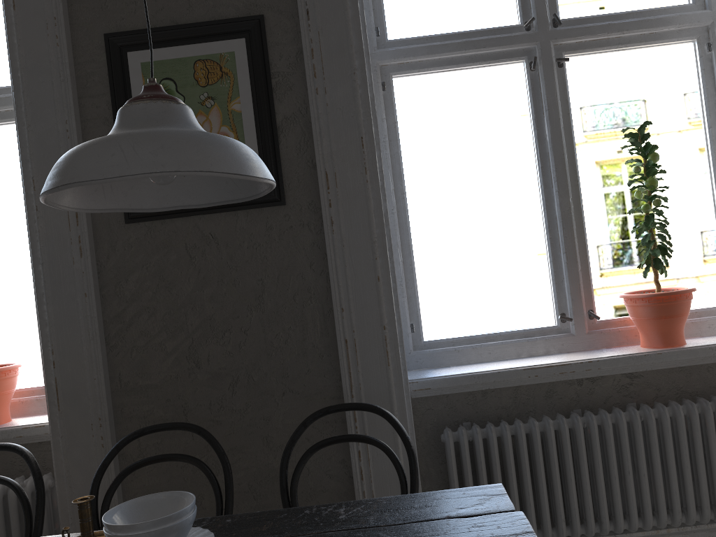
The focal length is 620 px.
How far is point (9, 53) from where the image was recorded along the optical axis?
199 centimetres

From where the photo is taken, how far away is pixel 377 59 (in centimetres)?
237

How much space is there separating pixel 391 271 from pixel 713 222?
506 centimetres

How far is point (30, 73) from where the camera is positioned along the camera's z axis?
198cm

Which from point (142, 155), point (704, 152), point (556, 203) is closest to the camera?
point (142, 155)

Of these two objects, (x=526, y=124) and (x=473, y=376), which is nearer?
(x=473, y=376)

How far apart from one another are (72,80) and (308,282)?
99 cm

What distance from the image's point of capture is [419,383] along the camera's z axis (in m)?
2.15

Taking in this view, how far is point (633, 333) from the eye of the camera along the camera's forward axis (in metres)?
2.35

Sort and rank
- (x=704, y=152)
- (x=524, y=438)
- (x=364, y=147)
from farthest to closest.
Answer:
1. (x=704, y=152)
2. (x=524, y=438)
3. (x=364, y=147)

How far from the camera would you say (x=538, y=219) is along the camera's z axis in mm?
5946

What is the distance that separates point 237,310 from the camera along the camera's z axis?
1995 millimetres

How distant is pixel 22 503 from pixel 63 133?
3.66ft

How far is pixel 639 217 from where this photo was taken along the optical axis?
5.94 meters

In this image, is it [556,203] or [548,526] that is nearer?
[548,526]

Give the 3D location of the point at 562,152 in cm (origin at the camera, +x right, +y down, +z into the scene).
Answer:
(68, -44, 236)

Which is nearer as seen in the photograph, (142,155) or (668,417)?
(142,155)

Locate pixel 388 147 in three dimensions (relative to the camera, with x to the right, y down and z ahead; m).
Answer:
(0.01, -0.46, 2.37)

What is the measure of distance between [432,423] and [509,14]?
16.2 ft

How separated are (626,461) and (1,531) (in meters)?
2.13

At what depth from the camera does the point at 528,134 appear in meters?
5.96

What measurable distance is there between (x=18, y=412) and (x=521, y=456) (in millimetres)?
1881

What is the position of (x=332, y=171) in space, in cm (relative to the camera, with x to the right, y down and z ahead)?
(-17, -31, 197)
